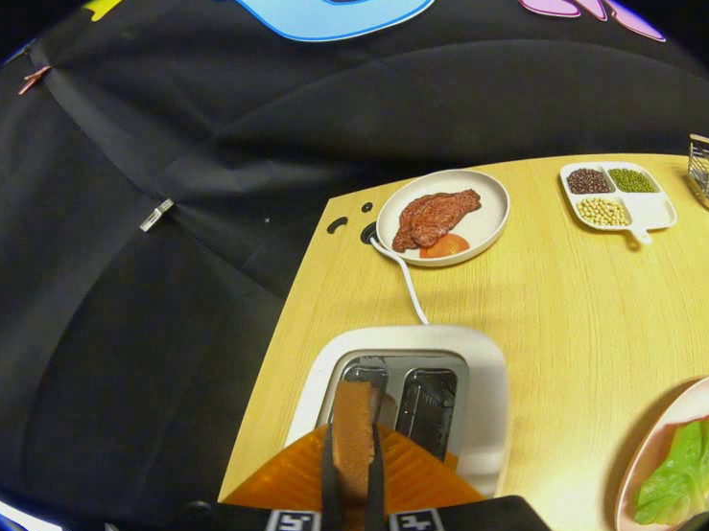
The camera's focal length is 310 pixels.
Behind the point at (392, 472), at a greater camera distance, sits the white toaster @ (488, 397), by 3.5 cm.
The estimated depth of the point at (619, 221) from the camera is 28.8 cm.
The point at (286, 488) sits 7.5 cm from the camera.
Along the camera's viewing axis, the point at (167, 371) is 63.4 cm out.
